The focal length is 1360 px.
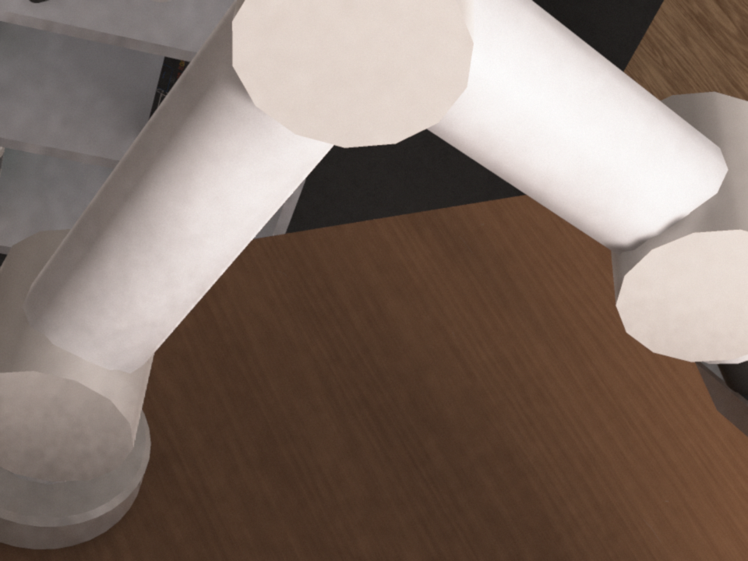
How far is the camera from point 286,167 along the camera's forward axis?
2.143 ft

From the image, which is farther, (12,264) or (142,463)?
(142,463)

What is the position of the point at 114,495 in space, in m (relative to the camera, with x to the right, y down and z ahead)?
(-0.163, 0.135, 0.858)

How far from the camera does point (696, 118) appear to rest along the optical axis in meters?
0.75

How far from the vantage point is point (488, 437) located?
3.381 feet

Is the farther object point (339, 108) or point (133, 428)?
point (133, 428)

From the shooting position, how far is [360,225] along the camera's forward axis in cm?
114.1

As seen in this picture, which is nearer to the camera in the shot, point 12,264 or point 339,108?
point 339,108

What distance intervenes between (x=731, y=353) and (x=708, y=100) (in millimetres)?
141

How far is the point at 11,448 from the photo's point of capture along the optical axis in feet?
2.61

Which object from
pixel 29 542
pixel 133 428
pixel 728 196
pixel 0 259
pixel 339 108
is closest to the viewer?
pixel 339 108

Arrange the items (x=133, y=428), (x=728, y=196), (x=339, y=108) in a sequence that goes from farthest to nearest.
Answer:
(x=133, y=428) > (x=728, y=196) > (x=339, y=108)

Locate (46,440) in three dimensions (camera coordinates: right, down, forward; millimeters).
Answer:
(-189, 92, 787)

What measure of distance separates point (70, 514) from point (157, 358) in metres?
0.17

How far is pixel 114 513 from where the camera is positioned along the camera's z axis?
0.86m

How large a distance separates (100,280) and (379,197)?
156.9cm

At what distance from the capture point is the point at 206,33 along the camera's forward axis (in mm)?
1729

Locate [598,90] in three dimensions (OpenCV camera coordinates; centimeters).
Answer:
(10.8, -9.1, 65.6)

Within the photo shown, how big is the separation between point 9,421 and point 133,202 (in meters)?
0.17

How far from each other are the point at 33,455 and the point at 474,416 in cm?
36.7

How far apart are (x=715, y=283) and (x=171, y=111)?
29.6cm

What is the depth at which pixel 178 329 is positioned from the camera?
1.01 metres

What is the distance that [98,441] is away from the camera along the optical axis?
0.79 m
